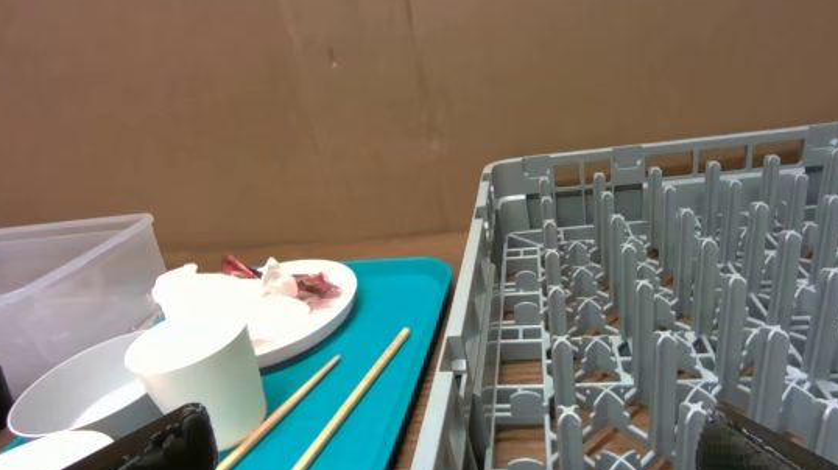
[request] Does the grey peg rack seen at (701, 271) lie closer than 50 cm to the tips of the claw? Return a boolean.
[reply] true
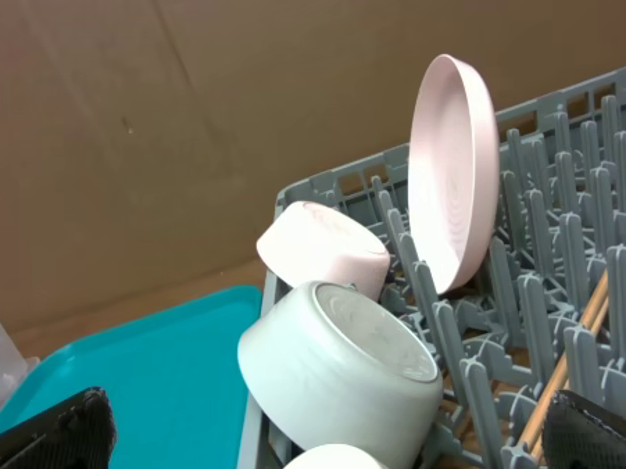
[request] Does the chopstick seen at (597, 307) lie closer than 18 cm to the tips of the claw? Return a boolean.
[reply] false
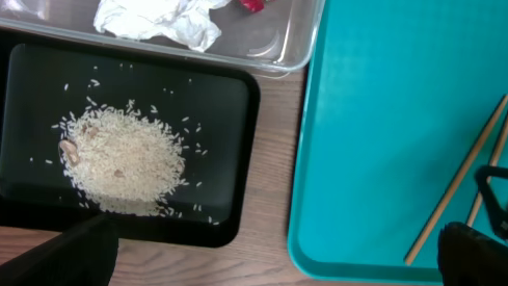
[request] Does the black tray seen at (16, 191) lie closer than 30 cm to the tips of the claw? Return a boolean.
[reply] false
